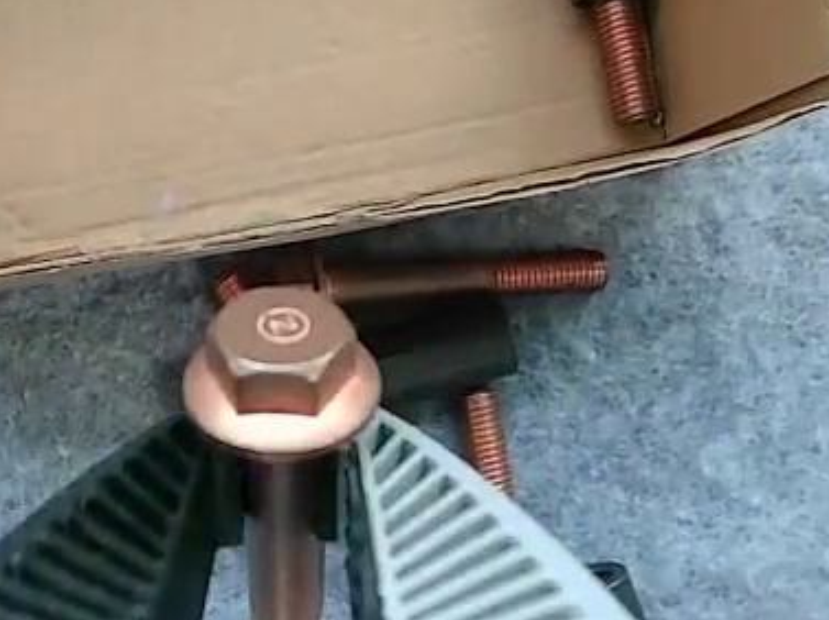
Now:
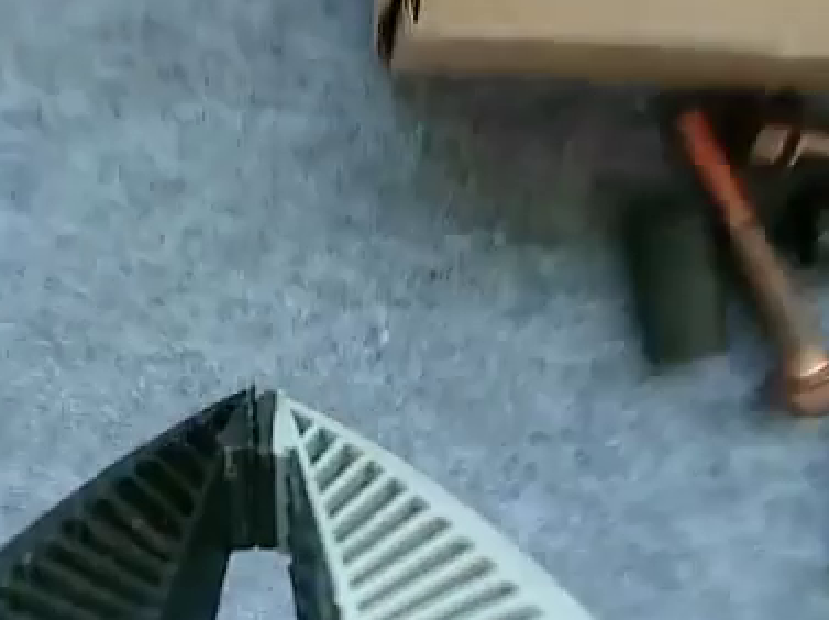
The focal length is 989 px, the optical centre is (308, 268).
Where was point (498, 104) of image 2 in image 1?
[41, 308]
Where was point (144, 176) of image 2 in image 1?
out of view
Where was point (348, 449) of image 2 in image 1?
on the gripper
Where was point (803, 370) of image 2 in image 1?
hidden
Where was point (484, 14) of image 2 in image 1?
[1, 223]
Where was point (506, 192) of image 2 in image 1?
[66, 396]
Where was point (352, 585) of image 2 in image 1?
on the gripper
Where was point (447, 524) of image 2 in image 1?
on the gripper
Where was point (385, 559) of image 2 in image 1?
on the gripper
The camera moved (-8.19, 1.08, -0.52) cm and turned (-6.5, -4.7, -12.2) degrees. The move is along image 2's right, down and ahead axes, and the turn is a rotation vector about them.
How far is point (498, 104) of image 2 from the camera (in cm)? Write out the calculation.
In image 1: (41, 308)
Lens distortion: small
Without the rotation = (41, 308) rotated by (6.5, 4.7, 12.2) degrees = (134, 149)
Disparity in x = 134 - 498 = -364 px
Pixels from centre = 134 - 308 = -174 px
Depth = (focal length × move right - pixels from centre × move ahead) / disparity = (989 × (-8.19) - (-174) × (-0.52)) / (-364) = (-8099.91 - 90.48) / (-364) = -8190.39 / (-364) = 22.5 cm
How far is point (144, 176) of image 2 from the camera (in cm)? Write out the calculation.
In image 1: out of view, so can't triangulate
Estimated depth ≈ 22.9 cm
